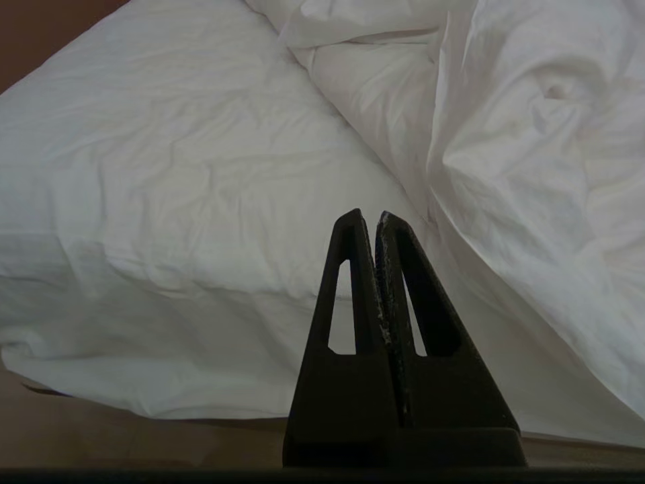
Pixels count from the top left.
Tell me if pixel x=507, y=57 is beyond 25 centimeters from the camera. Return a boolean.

True

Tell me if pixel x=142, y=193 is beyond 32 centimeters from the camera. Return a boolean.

True

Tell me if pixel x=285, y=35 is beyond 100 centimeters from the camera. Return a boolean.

False

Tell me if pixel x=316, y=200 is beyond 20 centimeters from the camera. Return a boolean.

True

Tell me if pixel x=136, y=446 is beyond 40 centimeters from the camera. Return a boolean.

True

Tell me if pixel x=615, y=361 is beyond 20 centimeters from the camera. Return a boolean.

True

